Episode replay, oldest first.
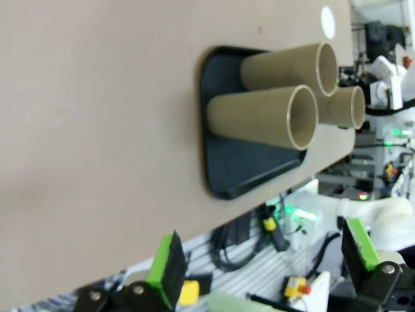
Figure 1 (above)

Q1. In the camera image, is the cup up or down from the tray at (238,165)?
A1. up

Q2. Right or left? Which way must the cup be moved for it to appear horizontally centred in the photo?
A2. left

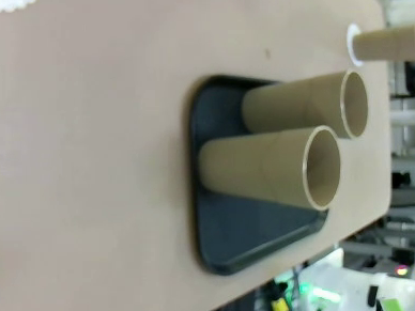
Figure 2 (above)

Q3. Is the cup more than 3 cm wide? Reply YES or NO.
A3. YES

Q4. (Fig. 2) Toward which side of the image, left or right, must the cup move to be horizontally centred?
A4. left

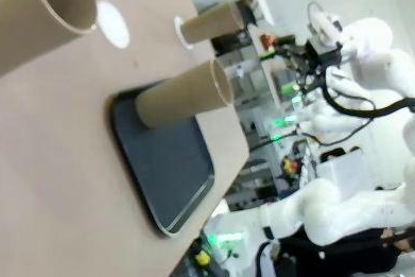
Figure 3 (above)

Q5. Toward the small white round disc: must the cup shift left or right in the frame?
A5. left

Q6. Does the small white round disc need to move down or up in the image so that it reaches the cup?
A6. down

